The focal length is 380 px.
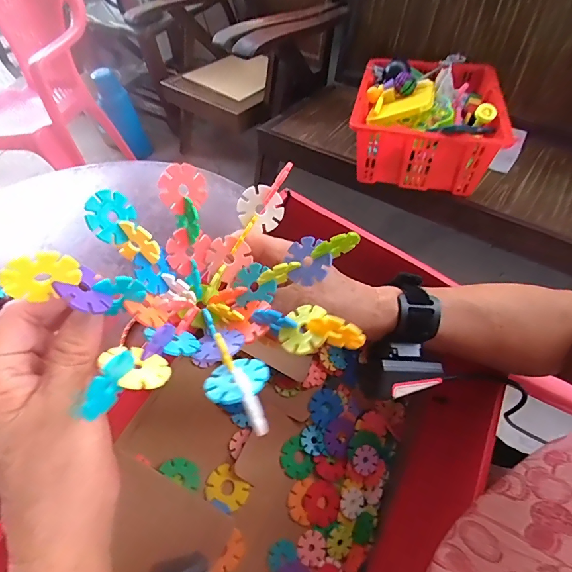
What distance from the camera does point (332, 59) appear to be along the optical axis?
1.31 m

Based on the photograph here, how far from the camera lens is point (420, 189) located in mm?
893

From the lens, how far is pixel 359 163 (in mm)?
888

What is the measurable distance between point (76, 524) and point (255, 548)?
10.01 inches

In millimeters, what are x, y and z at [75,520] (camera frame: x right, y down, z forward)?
(-94, 105, 168)

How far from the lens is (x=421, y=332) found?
0.30 metres

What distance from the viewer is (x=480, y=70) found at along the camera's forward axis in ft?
3.08

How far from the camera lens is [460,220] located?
2.841 feet

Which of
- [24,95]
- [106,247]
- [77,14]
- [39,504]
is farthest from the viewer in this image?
[24,95]

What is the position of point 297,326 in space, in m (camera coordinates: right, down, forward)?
(0.007, 0.024, 0.220)

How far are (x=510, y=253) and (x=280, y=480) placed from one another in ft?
2.54

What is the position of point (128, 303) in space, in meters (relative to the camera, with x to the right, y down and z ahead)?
(-0.090, 0.010, 0.214)

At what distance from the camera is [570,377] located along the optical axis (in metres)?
0.33

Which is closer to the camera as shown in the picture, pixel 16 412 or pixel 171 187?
pixel 16 412

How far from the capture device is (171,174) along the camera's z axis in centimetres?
23.8

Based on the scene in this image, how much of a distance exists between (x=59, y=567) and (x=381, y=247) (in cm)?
32.1

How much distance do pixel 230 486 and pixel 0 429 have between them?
26.9 cm

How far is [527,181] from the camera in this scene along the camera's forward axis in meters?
0.97

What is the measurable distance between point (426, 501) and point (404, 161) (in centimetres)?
70.8

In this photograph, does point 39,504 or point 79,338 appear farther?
point 79,338

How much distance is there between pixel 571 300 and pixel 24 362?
399 millimetres

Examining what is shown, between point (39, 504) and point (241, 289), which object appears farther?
point (241, 289)

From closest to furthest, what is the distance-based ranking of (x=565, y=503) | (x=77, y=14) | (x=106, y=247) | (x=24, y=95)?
(x=565, y=503) → (x=106, y=247) → (x=77, y=14) → (x=24, y=95)
